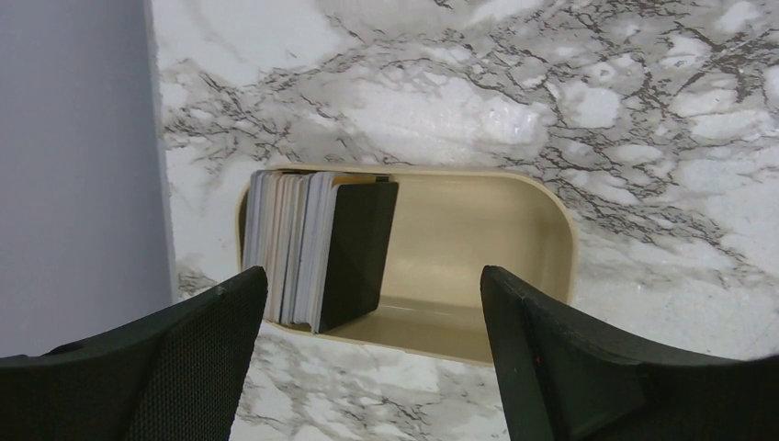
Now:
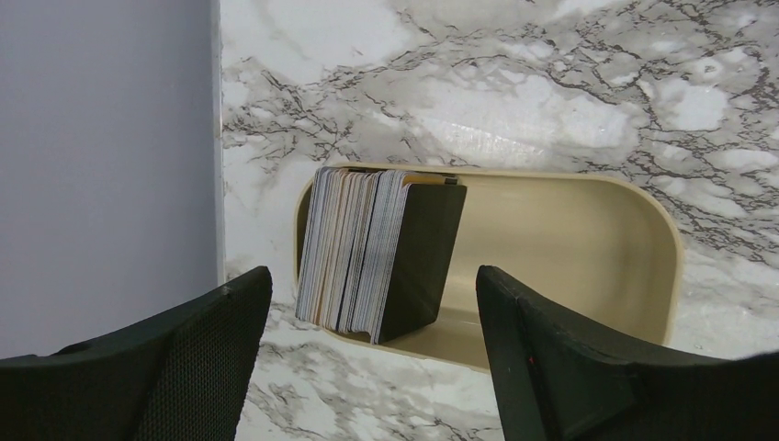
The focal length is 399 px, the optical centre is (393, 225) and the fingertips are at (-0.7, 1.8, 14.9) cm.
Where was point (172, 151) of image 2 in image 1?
[112, 153]
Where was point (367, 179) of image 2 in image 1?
[299, 181]
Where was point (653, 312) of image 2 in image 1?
[559, 292]
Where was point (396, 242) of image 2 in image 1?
[329, 239]
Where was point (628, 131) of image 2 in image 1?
[539, 129]
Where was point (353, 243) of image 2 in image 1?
[290, 241]
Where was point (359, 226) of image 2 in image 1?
[294, 225]
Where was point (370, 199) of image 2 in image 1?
[303, 200]
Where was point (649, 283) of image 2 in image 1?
[558, 266]
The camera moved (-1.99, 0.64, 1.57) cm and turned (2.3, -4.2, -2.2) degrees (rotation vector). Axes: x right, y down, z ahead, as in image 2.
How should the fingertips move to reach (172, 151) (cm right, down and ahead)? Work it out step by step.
Match in image 1: (112, 153)
Lens distortion: small, but the shift is too small to rely on once the turn is undone
Depth by eye ≈ 29.9 cm
Right of the camera = (x - centre x) * depth / focal length = (172 - 393) * 29.9 / 399 = -16.6 cm
Down from the camera = (y - centre y) * depth / focal length = (151 - 225) * 29.9 / 399 = -5.5 cm
Offset = (right, down, depth) - fingertips = (-16.6, -5.5, 29.9) - (-0.7, 1.8, 14.9) = (-15.9, -7.3, 15.0) cm
Would the fingertips close on that exact spot? no
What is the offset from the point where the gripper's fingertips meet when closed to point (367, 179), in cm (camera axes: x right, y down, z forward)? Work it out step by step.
Match in image 1: (299, 181)
Lens distortion: small
With the camera's turn undone = (299, 181) rotated by (-2.3, 4.2, 2.2) degrees = (331, 195)
Parallax in x = 331 - 367 = -36 px
Pixels from centre = 331 - 393 = -62 px
Depth = (focal length * move right - pixels from centre * move ahead) / parallax = (399 * (-1.99) - (-62) * 1.57) / (-36) = (-794.01 - (-97.34)) / (-36) = -696.67 / (-36) = 19.4 cm
Right of the camera = (x - centre x) * depth / focal length = (367 - 393) * 19.4 / 399 = -1.3 cm
Down from the camera = (y - centre y) * depth / focal length = (179 - 225) * 19.4 / 399 = -2.2 cm
Offset = (right, down, depth) - fingertips = (-1.3, -2.2, 19.4) - (-0.7, 1.8, 14.9) = (-0.6, -4.0, 4.5) cm
Would the fingertips close on that exact spot? no
